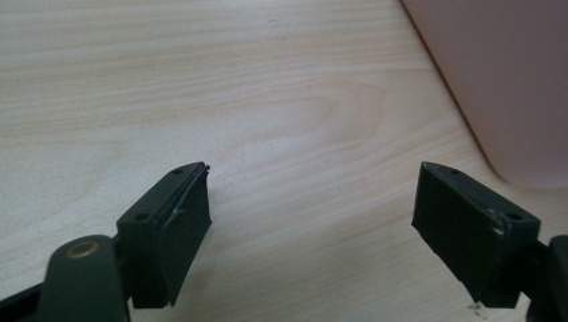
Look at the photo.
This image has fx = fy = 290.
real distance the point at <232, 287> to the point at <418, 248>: 8.4 cm
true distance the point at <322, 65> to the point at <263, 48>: 3.0 cm
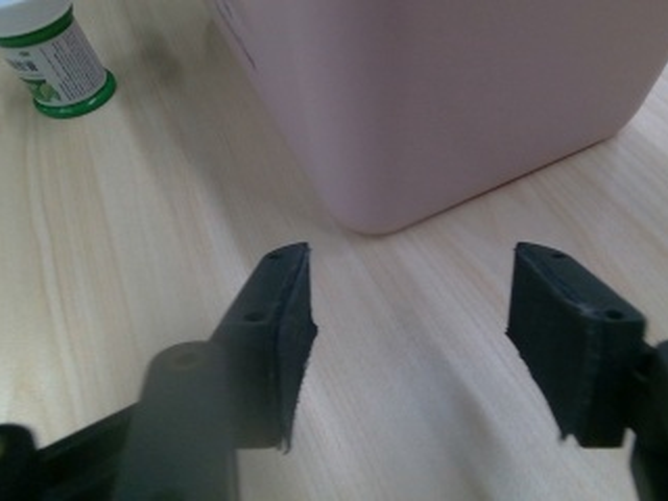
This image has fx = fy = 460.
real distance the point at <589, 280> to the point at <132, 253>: 16.0 cm
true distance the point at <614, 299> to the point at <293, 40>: 8.0 cm
